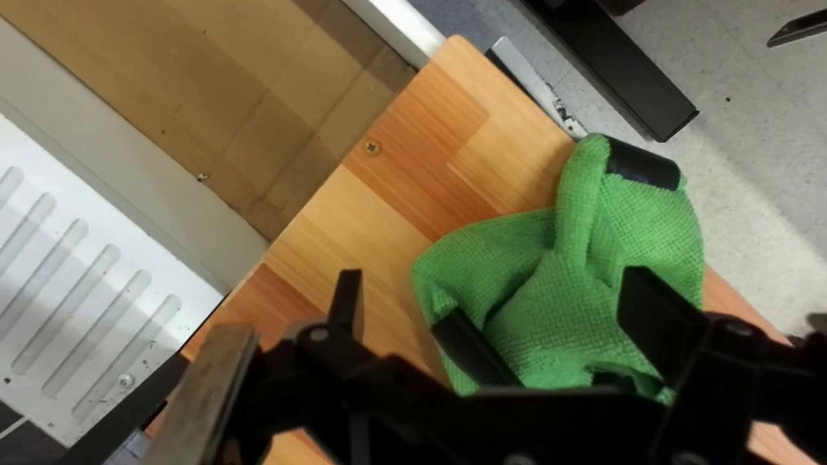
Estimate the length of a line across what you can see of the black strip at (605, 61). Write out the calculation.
Actual size ≈ 8.0 cm
Opposite edges: (591, 75), (629, 39)
Size in the image = sqrt((629 - 591)^2 + (75 - 39)^2) = 52 px
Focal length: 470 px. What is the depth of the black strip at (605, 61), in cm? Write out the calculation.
Depth = focal length * actual size / size in the image = 470 * 8.0 / 52 = 72.3 cm
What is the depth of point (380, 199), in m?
0.222
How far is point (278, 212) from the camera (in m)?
0.330
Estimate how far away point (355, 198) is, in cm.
22.2
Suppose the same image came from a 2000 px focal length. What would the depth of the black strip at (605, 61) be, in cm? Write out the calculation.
Depth = focal length * actual size / size in the image = 2000 * 8.0 / 52 = 307.7 cm
